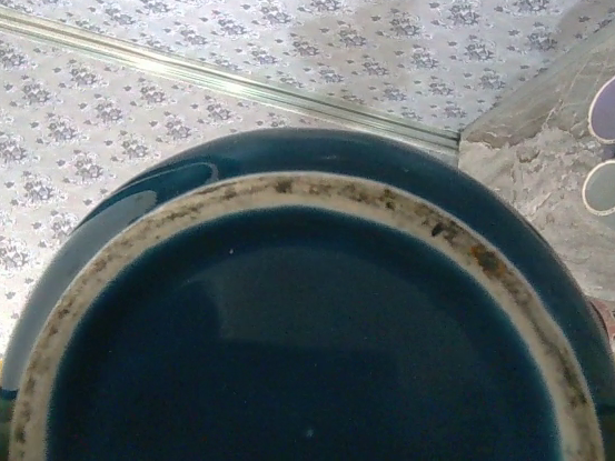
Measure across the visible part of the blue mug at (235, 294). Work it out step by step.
Actual span ≈ 8.1 cm
Edges: (32, 294), (582, 294)
Span in pixels = 582 - 32 = 550 px
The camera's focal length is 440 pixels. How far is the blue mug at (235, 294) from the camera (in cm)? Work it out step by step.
Distance = focal length * actual span / span in pixels = 440 * 8.1 / 550 = 6.5 cm
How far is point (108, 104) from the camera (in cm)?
80.8
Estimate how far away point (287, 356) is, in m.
0.067
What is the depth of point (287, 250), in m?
0.066
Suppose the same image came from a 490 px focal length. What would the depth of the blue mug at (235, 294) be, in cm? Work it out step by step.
Distance = focal length * actual span / span in pixels = 490 * 8.1 / 550 = 7.2 cm
